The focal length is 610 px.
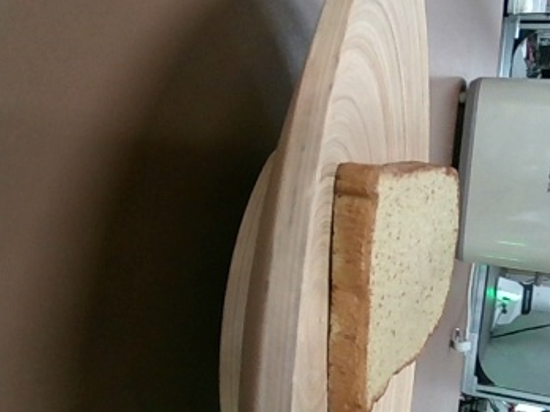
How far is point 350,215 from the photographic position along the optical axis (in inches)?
8.11

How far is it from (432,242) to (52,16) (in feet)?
0.570

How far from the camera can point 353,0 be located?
0.528ft

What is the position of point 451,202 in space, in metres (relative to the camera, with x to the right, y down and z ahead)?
(0.079, -0.001, 0.274)

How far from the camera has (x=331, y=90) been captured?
0.137m

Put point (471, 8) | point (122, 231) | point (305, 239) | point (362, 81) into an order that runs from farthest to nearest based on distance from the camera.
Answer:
point (471, 8)
point (362, 81)
point (122, 231)
point (305, 239)

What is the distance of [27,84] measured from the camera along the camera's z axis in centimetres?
13.8

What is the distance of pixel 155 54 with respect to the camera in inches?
7.08

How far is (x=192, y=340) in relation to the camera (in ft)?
0.694

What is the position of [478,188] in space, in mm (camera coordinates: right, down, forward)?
(261, -22, 781)

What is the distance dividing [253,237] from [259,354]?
0.209 feet

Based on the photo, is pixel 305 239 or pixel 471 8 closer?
pixel 305 239

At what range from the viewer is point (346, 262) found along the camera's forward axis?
8.18 inches

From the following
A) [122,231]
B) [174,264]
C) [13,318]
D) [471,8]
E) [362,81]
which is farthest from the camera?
[471,8]

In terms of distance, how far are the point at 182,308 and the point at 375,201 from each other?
7.3 cm

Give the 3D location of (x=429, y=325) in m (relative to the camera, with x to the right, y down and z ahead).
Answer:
(0.069, 0.054, 0.270)

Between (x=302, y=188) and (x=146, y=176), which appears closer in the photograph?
(x=302, y=188)

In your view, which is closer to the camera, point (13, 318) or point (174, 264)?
point (13, 318)

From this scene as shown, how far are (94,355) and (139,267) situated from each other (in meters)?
0.028

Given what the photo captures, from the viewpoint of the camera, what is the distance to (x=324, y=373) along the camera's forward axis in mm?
214

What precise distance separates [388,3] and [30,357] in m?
0.171

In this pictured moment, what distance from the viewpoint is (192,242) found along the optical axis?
20.5 centimetres

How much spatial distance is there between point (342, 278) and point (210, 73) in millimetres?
83
